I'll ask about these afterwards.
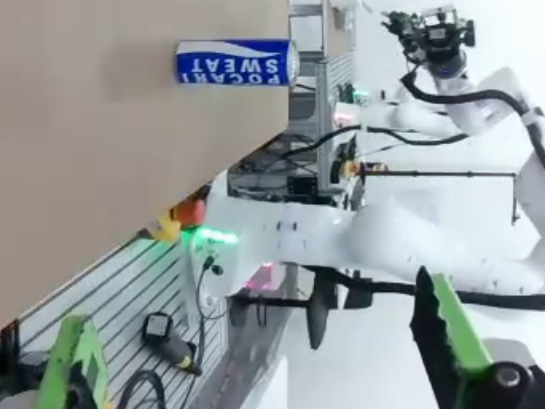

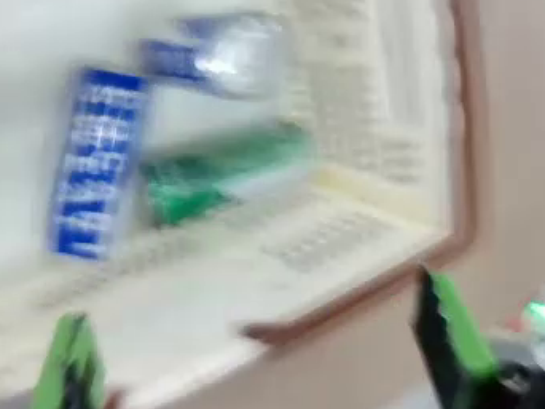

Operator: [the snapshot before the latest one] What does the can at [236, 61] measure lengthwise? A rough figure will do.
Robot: 13 centimeters.
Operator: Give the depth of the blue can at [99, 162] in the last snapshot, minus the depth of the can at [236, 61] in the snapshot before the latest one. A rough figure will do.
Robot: -23 centimeters.
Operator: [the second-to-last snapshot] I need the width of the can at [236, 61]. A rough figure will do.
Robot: 5 centimeters.
